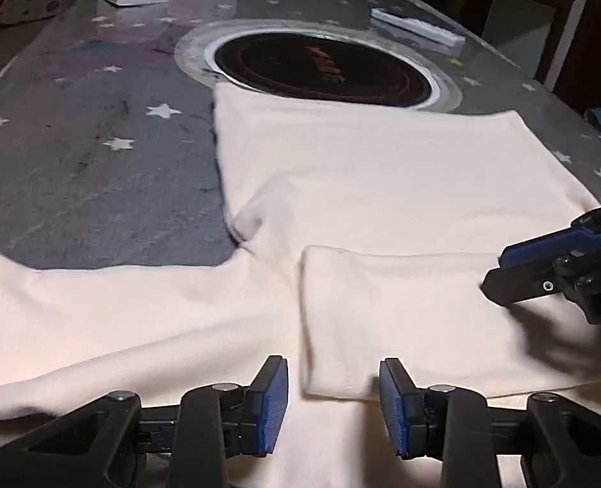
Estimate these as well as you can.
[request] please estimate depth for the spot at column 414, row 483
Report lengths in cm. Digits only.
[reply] 14.5
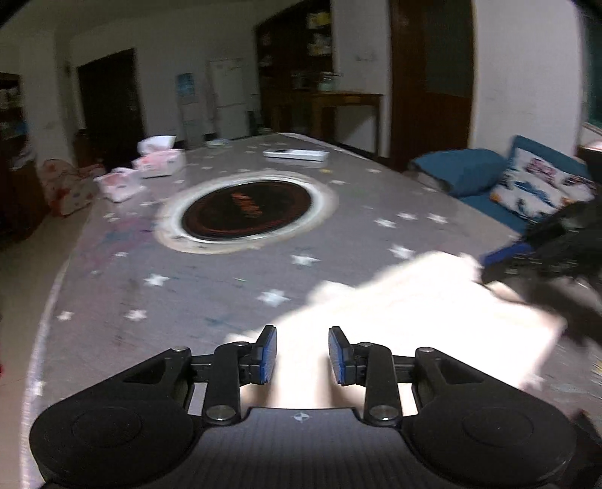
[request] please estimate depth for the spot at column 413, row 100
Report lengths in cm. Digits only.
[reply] 202.7
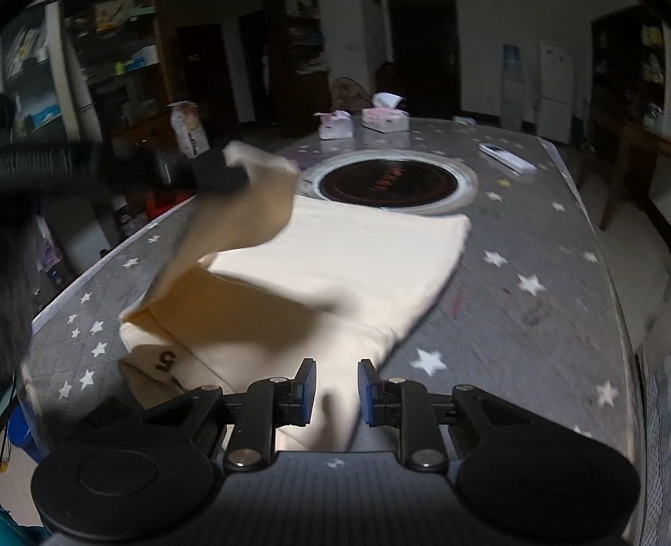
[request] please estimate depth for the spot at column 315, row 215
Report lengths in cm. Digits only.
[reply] 40.2
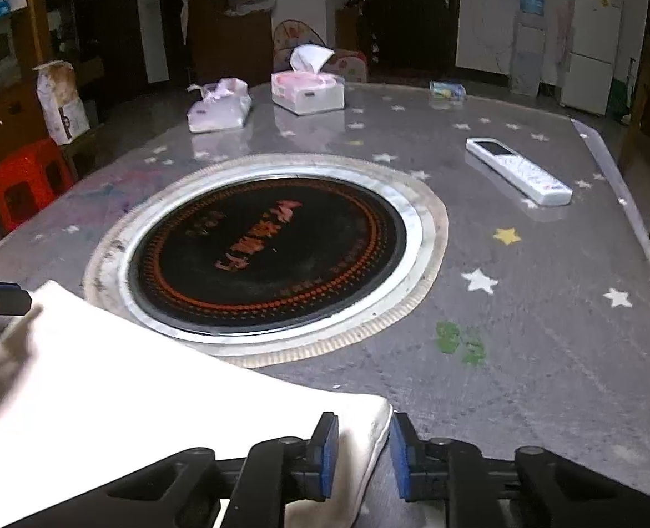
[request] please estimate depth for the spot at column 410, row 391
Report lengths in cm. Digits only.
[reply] 20.7
